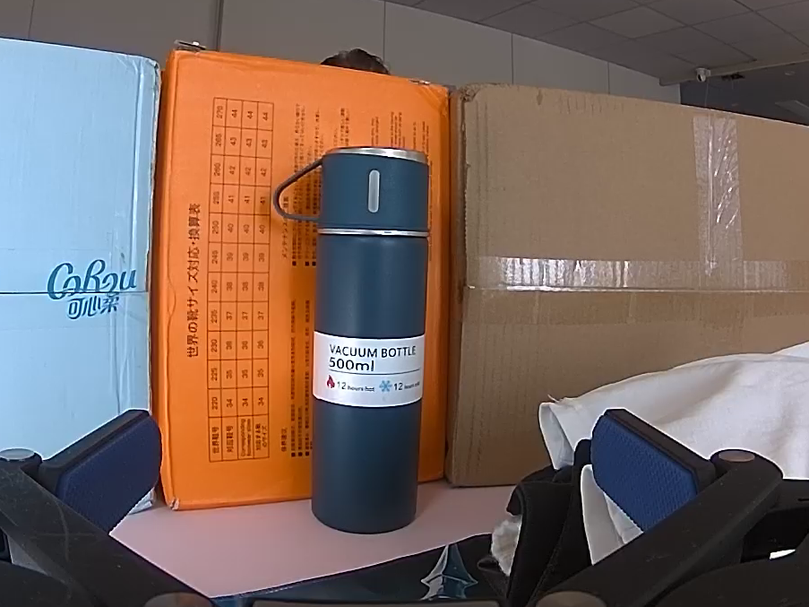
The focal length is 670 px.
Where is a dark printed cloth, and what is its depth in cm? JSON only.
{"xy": [448, 567], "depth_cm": 32.0}
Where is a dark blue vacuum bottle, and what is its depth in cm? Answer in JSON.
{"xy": [368, 339], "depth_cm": 37.2}
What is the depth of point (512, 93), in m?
0.448
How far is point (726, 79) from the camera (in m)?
5.264
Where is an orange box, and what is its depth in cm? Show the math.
Pixel: (252, 286)
Edge pixels: (294, 499), (308, 64)
Apparent size = sqrt((308 - 294)^2 + (499 - 64)^2) = 435 px
Actual size ≈ 28.7 cm
Depth = focal length * actual size / apparent size = 670 * 28.7 / 435 = 44.2 cm
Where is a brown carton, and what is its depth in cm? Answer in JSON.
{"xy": [664, 286], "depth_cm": 45.4}
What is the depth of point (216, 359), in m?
0.401
